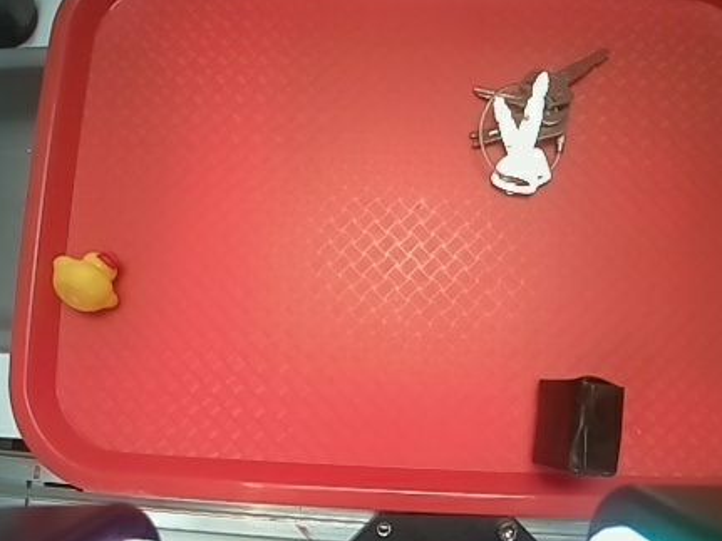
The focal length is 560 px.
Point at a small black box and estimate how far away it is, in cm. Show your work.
Location: (578, 426)
Edges: (574, 473), (582, 376)
Size in pixels = sqrt((582 - 574)^2 + (473 - 376)^2) = 97 px
True size ≈ 4.1 cm
Distance = focal length * true size / size in pixels = 560 * 4.1 / 97 = 23.7 cm
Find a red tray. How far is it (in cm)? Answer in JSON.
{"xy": [354, 432], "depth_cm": 28.5}
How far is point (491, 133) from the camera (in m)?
0.29
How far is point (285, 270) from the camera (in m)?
0.29
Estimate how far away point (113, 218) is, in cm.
30.1
